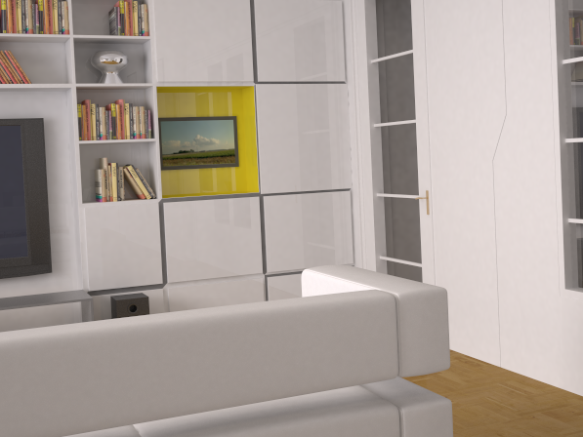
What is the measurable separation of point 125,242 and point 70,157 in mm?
725

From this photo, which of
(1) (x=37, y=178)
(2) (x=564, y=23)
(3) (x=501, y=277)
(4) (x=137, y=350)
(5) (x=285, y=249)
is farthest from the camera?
(5) (x=285, y=249)

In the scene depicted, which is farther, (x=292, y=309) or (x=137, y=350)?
(x=292, y=309)

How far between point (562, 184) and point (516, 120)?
1.67 feet

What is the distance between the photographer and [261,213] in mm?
6488

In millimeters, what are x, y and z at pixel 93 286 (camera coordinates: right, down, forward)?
(-1340, 458, 6064)

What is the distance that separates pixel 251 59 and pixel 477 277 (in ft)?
7.91

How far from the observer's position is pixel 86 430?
2304mm

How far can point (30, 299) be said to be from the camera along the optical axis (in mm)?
5721

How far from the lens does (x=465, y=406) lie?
4.28 meters

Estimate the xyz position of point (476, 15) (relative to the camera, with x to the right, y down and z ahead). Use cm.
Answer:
(108, -119, 495)

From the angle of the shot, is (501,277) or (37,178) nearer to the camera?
(501,277)

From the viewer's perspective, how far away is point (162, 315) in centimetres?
243

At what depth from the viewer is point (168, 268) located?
624 cm

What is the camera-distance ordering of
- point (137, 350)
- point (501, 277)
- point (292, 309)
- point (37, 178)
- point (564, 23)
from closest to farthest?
point (137, 350) → point (292, 309) → point (564, 23) → point (501, 277) → point (37, 178)

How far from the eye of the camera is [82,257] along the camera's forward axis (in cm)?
605

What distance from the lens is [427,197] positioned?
5613mm

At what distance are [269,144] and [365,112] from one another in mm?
758

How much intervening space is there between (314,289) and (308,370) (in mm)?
728

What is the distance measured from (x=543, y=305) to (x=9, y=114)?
3805mm

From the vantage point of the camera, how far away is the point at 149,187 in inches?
246

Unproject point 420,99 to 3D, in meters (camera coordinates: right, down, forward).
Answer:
(0.84, -0.78, 5.61)

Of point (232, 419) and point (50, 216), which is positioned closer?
point (232, 419)
